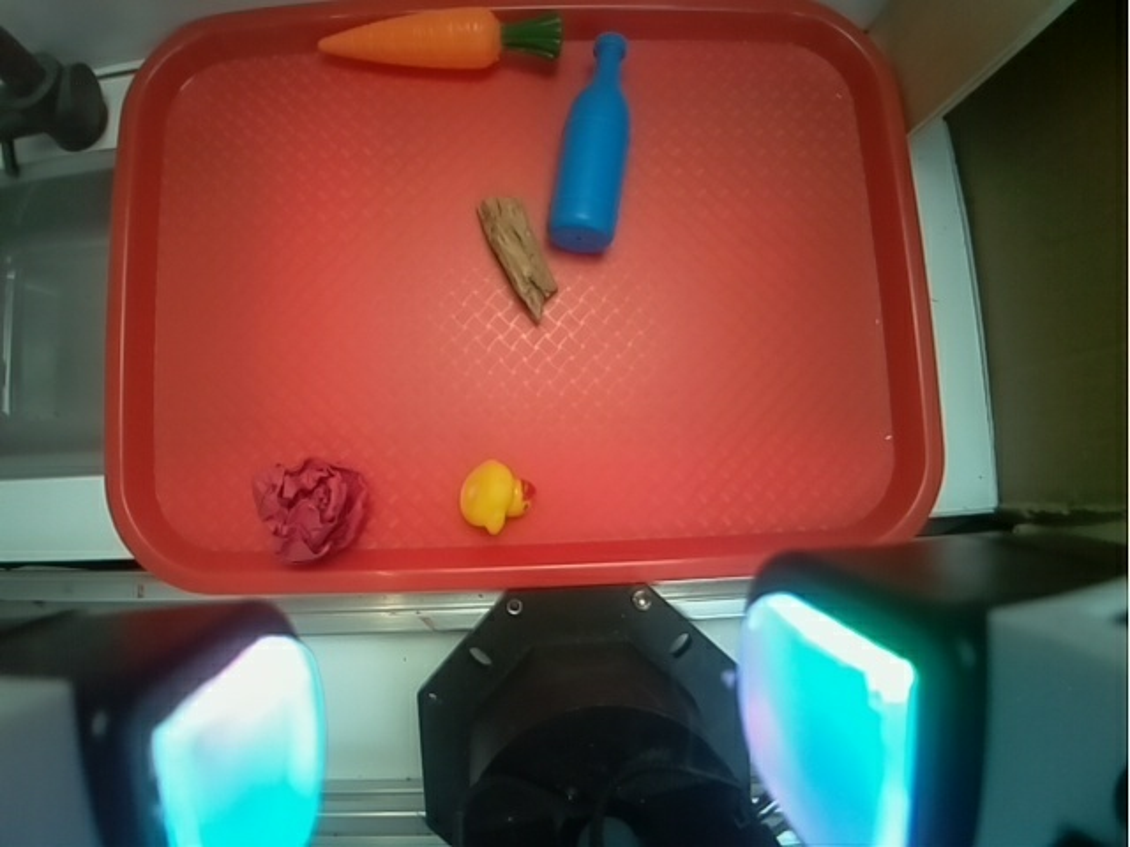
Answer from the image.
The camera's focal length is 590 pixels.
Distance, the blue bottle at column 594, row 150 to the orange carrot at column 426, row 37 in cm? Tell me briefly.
It comes to 9.8 cm.
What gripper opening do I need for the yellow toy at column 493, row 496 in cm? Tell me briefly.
2.9 cm, roughly.
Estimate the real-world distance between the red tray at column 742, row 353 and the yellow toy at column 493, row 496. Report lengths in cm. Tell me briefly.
It comes to 13.4 cm.
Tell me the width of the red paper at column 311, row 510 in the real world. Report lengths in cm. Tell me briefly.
Around 4.5 cm, I'd say.
